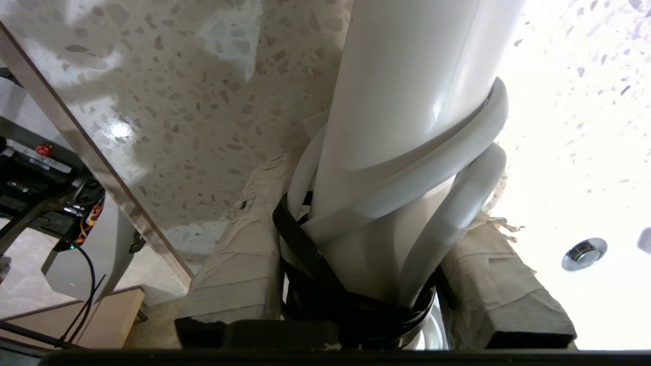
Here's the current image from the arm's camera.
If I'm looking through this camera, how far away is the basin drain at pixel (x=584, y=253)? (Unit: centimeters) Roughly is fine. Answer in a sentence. The z-distance from the camera to the basin drain at pixel (x=584, y=253) is 38cm.
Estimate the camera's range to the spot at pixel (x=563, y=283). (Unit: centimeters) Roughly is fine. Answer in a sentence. From the lens, the spot at pixel (x=563, y=283) is about 41cm away.
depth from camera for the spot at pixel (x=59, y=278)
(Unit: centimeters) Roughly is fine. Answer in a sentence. The camera is separated from the spot at pixel (x=59, y=278) by 97cm.
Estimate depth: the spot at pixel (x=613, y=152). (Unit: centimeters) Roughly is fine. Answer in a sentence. The distance from the camera to the spot at pixel (x=613, y=152) is 31cm.
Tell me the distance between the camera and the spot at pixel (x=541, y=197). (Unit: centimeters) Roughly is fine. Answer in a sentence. The distance from the camera to the spot at pixel (x=541, y=197) is 34cm.
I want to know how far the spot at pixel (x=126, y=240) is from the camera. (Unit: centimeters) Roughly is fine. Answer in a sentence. The z-distance from the camera to the spot at pixel (x=126, y=240) is 92cm.
